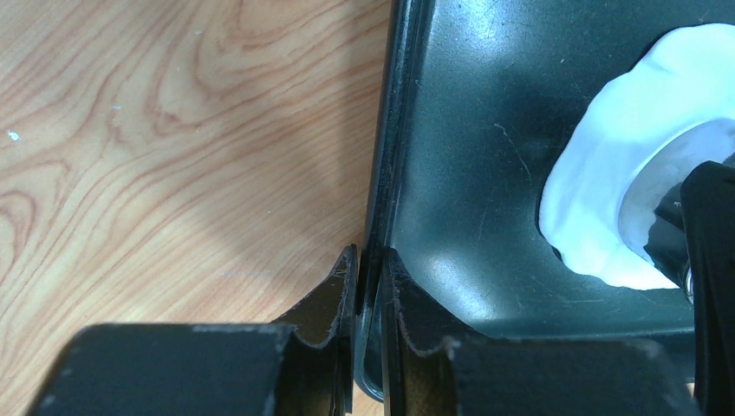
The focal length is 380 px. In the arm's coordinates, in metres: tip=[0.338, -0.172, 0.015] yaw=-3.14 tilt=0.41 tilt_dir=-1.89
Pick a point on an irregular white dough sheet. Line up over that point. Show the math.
Irregular white dough sheet: pixel (674, 93)
Spot straight below the gripper: (370, 255)
Offset right in the image ~ 0.114 m
Offset up in the image ~ 0.062 m
Image right, in the arm's axes = (cos(yaw), sin(yaw)) = (cos(-3.14), sin(-3.14)) = (-1.000, -0.002)
Image up, in the arm's axes = (-sin(yaw), cos(yaw)) = (0.002, -1.000)
Move = offset right * image right + offset up * image up = 0.114 * (-1.000, -0.002) + 0.062 * (0.002, -1.000) = (-0.114, -0.062) m
New position = tip + move = (0.338, -0.172) + (-0.114, -0.062) = (0.224, -0.234) m
Length of the move = sqrt((-0.114)**2 + (-0.062)**2) = 0.130 m
Lined up before the move (within 0.02 m)? 0.130 >= 0.02, so no
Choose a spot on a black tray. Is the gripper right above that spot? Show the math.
Black tray: pixel (501, 65)
Spot straight below the gripper: (370, 255)
Offset right in the image ~ 0.044 m
Offset up in the image ~ 0.071 m
Image right, in the arm's axes = (cos(yaw), sin(yaw)) = (cos(-3.14), sin(-3.14)) = (-1.000, -0.002)
Image up, in the arm's axes = (-sin(yaw), cos(yaw)) = (0.002, -1.000)
Move = offset right * image right + offset up * image up = 0.044 * (-1.000, -0.002) + 0.071 * (0.002, -1.000) = (-0.044, -0.071) m
New position = tip + move = (0.338, -0.172) + (-0.044, -0.071) = (0.294, -0.243) m
Length of the move = sqrt((-0.044)**2 + (-0.071)**2) = 0.084 m
Lined up (within 0.02 m)? 0.084 >= 0.02, so no
